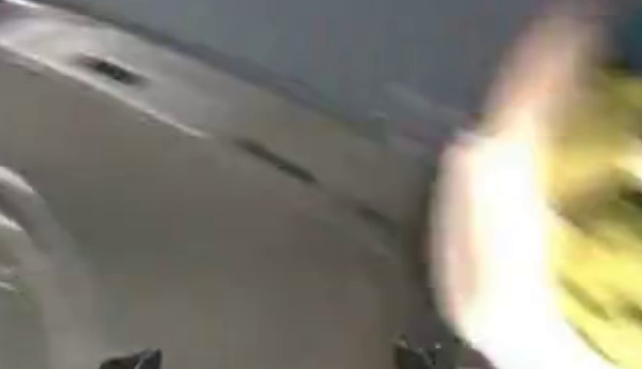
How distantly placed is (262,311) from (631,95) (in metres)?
0.25

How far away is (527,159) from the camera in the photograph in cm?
36.3

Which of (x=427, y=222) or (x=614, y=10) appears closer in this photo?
(x=614, y=10)

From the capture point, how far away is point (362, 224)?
1.544ft

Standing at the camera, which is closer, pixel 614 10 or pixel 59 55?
pixel 614 10

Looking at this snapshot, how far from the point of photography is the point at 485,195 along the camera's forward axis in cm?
32.5

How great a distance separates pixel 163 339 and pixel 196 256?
2.70 inches

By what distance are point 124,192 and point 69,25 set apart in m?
0.25

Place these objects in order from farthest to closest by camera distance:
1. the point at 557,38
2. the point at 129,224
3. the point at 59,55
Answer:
the point at 59,55 > the point at 129,224 > the point at 557,38

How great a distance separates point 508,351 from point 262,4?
0.35 meters

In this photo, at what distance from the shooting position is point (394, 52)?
0.52 meters

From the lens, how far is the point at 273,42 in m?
0.56

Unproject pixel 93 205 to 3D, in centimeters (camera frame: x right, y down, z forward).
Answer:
(-16.8, 1.5, 44.7)

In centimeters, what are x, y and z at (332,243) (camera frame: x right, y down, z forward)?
(0.7, 4.3, 45.3)

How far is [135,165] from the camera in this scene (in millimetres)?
481

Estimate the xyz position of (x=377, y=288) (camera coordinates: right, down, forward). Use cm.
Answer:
(3.8, 7.2, 43.0)

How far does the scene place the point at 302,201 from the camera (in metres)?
0.48

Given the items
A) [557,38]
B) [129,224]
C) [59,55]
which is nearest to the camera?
[557,38]

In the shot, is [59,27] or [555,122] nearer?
[555,122]

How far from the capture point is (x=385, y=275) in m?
0.44

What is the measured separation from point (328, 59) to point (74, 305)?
11.51 inches

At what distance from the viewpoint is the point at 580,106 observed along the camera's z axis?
381 millimetres

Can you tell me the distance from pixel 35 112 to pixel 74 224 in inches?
5.34
